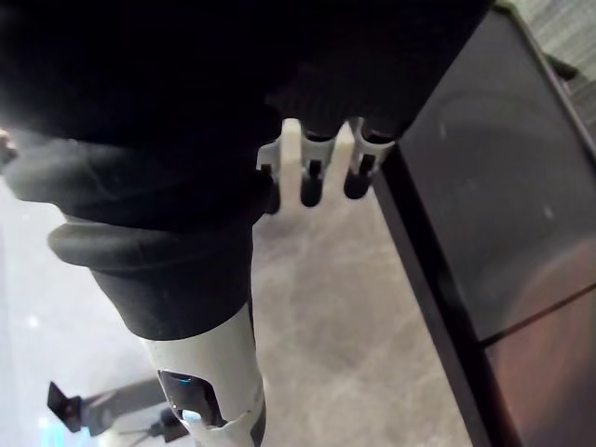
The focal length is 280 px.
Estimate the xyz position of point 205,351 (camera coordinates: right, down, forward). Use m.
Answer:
(-0.023, 0.032, 0.076)

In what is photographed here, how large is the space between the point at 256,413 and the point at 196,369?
0.035 meters

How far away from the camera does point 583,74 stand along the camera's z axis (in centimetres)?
51.9

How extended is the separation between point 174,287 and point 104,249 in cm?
1.6

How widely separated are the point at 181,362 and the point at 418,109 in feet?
0.349

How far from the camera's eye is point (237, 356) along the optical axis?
0.275 feet

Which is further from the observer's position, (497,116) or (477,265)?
(497,116)

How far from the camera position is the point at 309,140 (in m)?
0.141

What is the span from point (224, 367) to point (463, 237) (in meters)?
0.287

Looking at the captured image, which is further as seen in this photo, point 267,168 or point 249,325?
point 267,168

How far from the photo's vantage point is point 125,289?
0.064m

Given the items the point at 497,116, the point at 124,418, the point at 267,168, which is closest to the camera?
the point at 267,168

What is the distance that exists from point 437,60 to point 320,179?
105 millimetres

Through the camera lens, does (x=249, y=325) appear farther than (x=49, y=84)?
Yes

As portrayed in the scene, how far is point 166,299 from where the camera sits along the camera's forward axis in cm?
6.5

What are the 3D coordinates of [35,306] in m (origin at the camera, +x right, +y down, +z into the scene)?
(-0.477, 0.137, 0.523)

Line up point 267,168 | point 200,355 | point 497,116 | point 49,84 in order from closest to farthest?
1. point 49,84
2. point 200,355
3. point 267,168
4. point 497,116

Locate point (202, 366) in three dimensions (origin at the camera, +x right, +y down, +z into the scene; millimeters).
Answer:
(-24, 37, 78)

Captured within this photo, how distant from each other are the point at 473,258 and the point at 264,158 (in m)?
0.246

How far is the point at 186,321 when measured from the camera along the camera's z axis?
0.228 ft

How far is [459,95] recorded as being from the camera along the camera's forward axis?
381 millimetres

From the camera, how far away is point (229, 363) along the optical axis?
0.272ft

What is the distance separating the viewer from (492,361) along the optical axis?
0.247 metres
